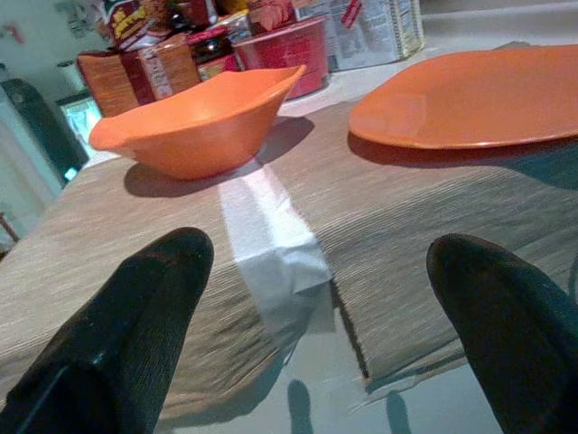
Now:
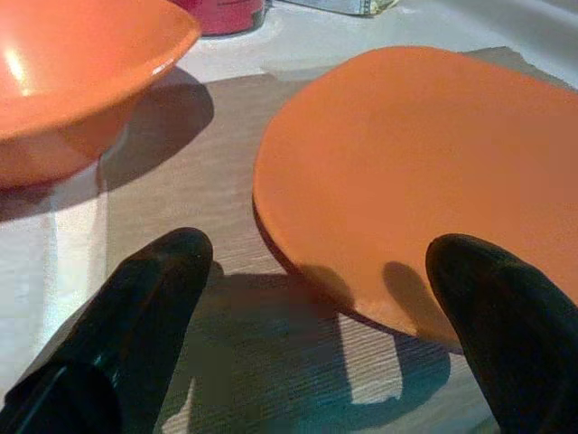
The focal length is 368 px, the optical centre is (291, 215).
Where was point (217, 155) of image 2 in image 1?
[323, 137]
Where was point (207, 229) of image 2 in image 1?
[329, 160]
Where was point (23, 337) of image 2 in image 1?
[249, 212]
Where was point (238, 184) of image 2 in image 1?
[341, 142]
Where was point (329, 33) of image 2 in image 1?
[377, 76]
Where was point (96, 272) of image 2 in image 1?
[274, 187]
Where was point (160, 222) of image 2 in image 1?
[301, 165]
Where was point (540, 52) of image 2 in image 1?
[540, 35]
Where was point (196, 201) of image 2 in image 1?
[318, 154]
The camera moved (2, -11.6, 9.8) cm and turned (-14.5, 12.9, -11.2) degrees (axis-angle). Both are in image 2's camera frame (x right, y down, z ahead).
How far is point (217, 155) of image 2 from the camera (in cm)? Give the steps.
Match in image 1: (323, 137)
Lens distortion: small
Corrected for the turn = (323, 137) rotated by (14.5, -12.9, 11.2) degrees = (265, 32)
Shift in y = 32 - 155 = -123 px
Pixels from centre = 32 - 215 = -183 px
Depth = (focal length · move down - pixels from centre · move ahead) / shift = (368 · (-11.6) - (-183) · 9.8) / (-123) = (-4268.8 - (-1793.4)) / (-123) = -2475.4 / (-123) = 20.1 cm
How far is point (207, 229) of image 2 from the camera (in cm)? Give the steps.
Match in image 1: (329, 160)
Lens distortion: small
Corrected for the turn = (329, 160) rotated by (14.5, -12.9, 11.2) degrees = (266, 60)
Shift in y = 60 - 229 = -169 px
Pixels from centre = 60 - 215 = -155 px
Depth = (focal length · move down - pixels from centre · move ahead) / shift = (368 · (-11.6) - (-155) · 9.8) / (-169) = (-4268.8 - (-1519)) / (-169) = -2749.8 / (-169) = 16.3 cm
